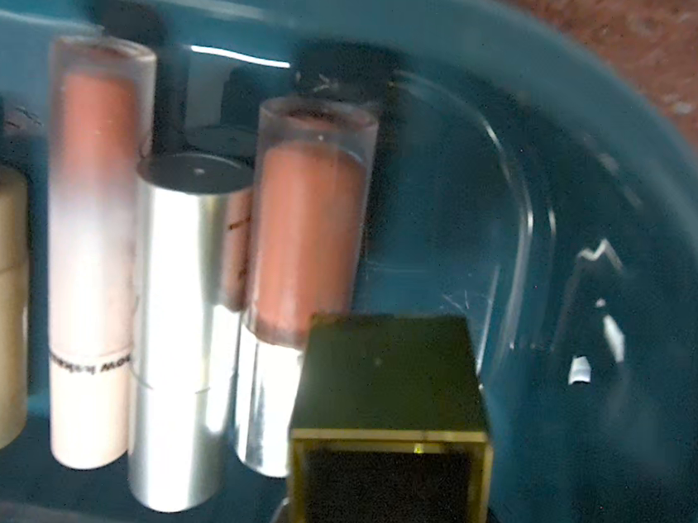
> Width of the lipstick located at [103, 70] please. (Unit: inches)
About 0.7 in, judging by the image.
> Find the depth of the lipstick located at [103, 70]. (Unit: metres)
It's about 0.104 m away.
